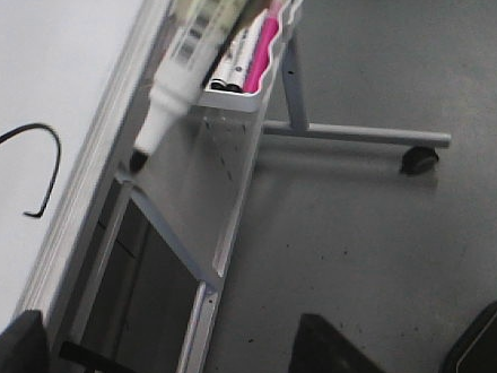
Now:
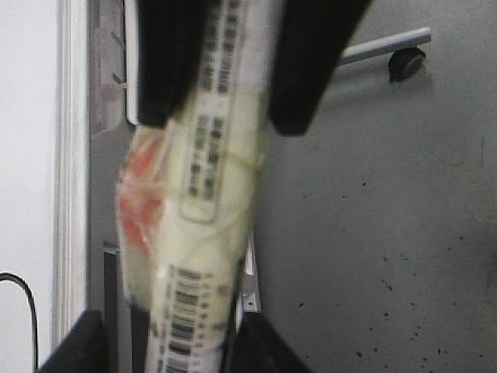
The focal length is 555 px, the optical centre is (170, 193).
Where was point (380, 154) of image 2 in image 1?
[369, 231]
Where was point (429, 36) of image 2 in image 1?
[448, 143]
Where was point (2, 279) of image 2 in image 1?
[44, 129]
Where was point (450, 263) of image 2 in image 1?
[397, 349]
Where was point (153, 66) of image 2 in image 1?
moved
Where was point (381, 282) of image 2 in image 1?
hidden
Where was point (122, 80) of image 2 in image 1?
hidden
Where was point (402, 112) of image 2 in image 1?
[401, 201]
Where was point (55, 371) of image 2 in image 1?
on the gripper
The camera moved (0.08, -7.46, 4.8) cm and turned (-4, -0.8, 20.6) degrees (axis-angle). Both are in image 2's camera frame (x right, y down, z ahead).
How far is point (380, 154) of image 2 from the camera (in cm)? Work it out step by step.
In image 1: (369, 231)
Lens distortion: small
With the camera's turn undone = (369, 231) rotated by (4, 0.8, -20.6) degrees = (372, 119)
Parallax in y = 119 - 154 = -35 px
Pixels from centre = 119 - 193 = -74 px
Depth = (focal length * move down - pixels from centre * move ahead) / parallax = (555 * (-7.46) - (-74) * 4.8) / (-35) = (-4140.3 - (-355.2)) / (-35) = -3785.1 / (-35) = 108.1 cm
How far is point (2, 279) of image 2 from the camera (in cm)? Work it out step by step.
In image 1: (44, 129)
Lens distortion: small
With the camera's turn undone = (44, 129) rotated by (4, 0.8, -20.6) degrees = (30, 138)
Parallax in y = 138 - 279 = -141 px
Pixels from centre = 138 - 193 = -55 px
Depth = (focal length * move down - pixels from centre * move ahead) / parallax = (555 * (-7.46) - (-55) * 4.8) / (-141) = (-4140.3 - (-264)) / (-141) = -3876.3 / (-141) = 27.5 cm
